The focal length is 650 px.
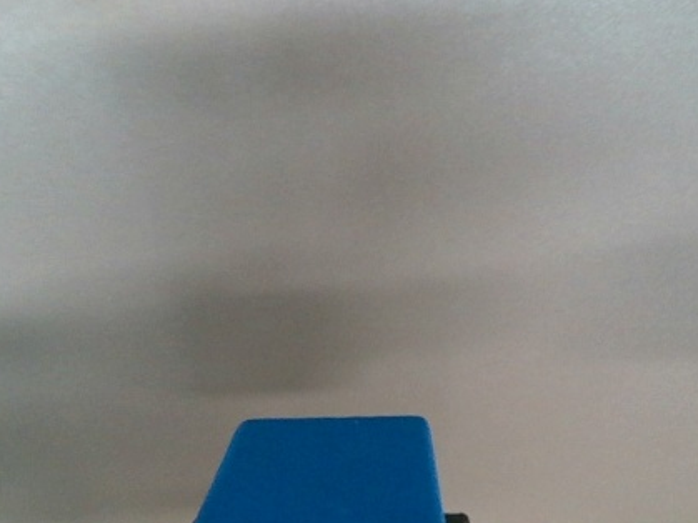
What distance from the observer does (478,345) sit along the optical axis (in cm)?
28.6

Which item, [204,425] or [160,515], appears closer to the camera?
[204,425]

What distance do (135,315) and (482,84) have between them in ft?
0.618

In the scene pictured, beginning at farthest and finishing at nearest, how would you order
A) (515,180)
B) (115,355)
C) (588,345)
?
(115,355), (588,345), (515,180)

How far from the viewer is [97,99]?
0.889ft

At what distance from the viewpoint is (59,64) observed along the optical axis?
0.268m

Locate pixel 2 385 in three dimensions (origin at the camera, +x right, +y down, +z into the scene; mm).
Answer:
(-181, 65, 338)

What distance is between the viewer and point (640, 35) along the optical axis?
23.1 centimetres

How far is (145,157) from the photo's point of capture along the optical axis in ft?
0.911

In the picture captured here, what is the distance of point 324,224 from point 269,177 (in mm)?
30

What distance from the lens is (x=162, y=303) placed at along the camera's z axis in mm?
304

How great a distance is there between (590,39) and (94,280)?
0.235 meters

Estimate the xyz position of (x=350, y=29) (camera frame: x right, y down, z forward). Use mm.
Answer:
(1, -86, 246)

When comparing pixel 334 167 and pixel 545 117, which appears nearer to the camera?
pixel 545 117

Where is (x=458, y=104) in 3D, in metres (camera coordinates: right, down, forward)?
(0.042, -0.060, 0.250)

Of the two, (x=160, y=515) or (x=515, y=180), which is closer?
(x=515, y=180)

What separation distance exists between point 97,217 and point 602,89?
0.216 metres

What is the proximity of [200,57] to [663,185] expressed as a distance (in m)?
0.187

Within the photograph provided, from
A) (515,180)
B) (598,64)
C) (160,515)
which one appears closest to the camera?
(598,64)

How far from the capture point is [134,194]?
0.935 feet

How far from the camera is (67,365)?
12.85 inches

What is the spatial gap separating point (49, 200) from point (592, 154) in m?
0.231

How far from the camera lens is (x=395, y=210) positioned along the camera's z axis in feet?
0.885
